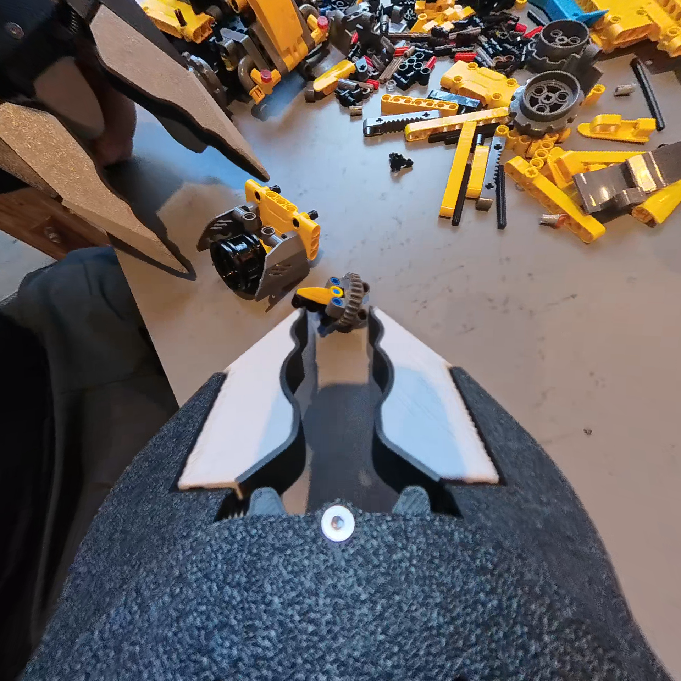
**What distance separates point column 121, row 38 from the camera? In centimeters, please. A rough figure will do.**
15 centimeters

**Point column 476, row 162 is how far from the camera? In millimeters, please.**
182 millimeters

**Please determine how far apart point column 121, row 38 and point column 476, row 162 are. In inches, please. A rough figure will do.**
8 inches

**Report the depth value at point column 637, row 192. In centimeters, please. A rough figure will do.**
15 centimeters

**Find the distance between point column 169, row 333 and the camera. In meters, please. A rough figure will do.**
0.18 meters

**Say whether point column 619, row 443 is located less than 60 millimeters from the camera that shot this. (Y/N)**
N

